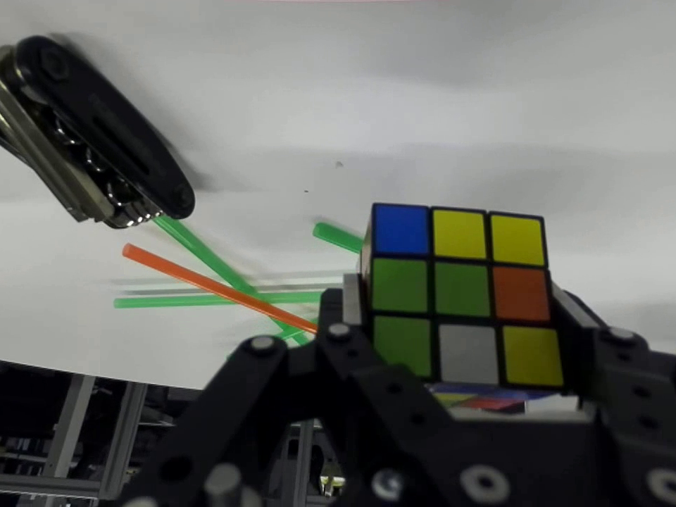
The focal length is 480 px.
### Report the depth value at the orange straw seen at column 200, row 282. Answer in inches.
11.4 inches

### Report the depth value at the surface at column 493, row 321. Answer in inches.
5.6 inches

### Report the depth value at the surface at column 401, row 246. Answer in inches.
6.0 inches

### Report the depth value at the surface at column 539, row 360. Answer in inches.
5.5 inches

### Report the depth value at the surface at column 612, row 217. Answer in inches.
9.4 inches

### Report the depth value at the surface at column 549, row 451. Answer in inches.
3.4 inches

